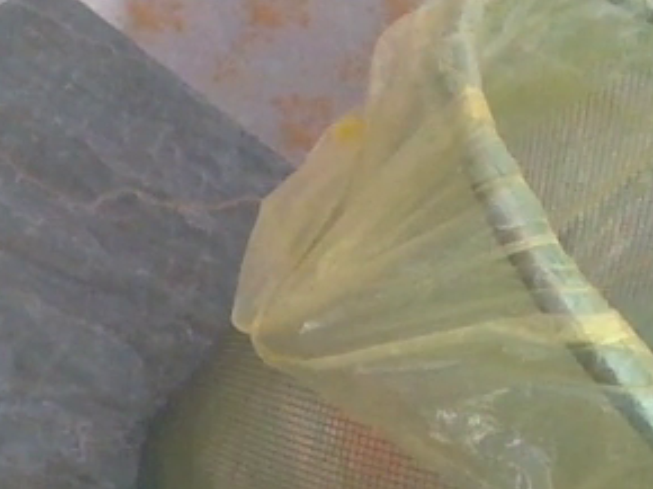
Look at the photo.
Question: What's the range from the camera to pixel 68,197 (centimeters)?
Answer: 52.6 centimeters

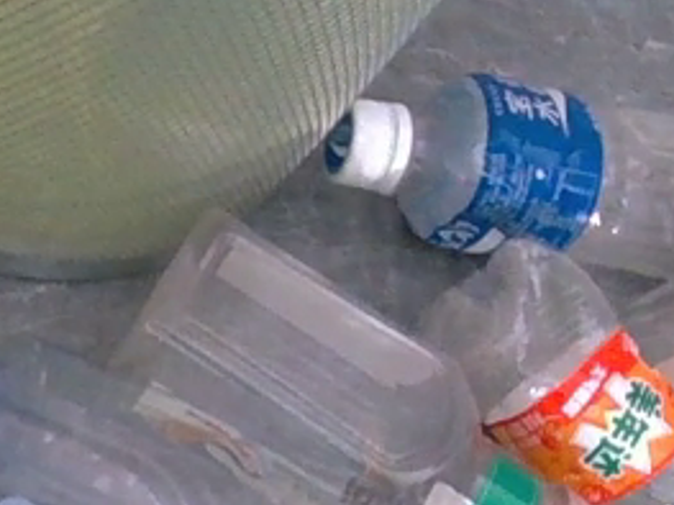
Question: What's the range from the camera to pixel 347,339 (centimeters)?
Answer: 30.3 centimeters

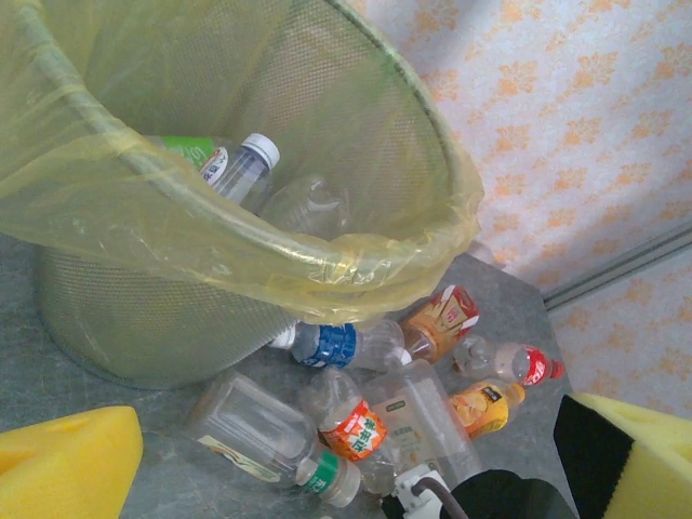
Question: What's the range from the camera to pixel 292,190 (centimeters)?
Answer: 36.1 centimeters

